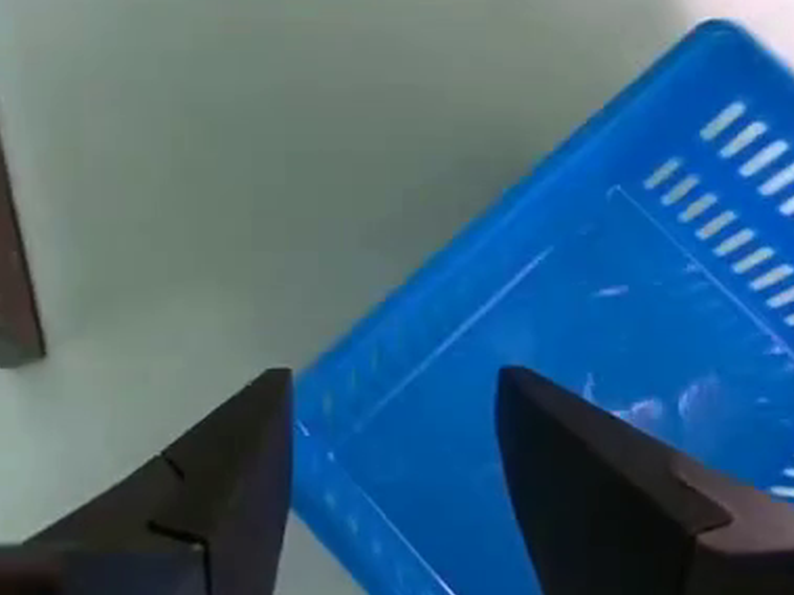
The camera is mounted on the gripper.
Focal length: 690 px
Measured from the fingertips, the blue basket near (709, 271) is 5 inches away.
